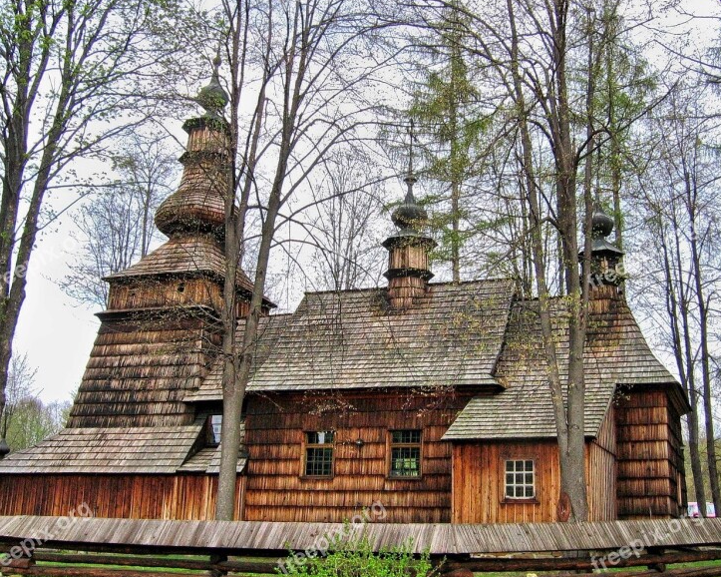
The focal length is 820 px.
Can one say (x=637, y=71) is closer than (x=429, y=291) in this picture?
Yes

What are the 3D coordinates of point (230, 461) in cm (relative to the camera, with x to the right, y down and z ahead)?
(-232, 310, 1472)

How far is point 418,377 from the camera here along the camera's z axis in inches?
724

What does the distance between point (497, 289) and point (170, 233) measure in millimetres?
9666

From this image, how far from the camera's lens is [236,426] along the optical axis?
1483 cm

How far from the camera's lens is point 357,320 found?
21060 millimetres

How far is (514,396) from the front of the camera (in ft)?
57.5

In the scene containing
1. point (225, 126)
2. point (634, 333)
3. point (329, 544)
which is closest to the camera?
point (329, 544)

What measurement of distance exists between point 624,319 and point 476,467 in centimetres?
543

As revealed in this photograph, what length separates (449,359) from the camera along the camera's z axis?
18.9 metres

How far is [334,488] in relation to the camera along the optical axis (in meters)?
18.6

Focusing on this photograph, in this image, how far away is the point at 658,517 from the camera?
1758cm

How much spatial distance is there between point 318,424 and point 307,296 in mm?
3939

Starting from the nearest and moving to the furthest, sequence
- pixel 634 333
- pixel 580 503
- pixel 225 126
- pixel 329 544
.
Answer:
pixel 329 544 < pixel 580 503 < pixel 225 126 < pixel 634 333

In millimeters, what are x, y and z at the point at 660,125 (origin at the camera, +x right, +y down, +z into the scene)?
(4934, -2680, 13546)

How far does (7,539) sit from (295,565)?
187 inches

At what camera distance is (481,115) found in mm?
14190

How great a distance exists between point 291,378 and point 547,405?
6.10 meters

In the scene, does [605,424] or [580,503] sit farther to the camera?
[605,424]

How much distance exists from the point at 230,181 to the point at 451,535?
8.49m

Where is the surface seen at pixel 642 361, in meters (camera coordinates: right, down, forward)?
(6.19, 1.61, 18.07)

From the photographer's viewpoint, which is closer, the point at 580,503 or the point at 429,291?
the point at 580,503

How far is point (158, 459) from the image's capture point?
19264 mm
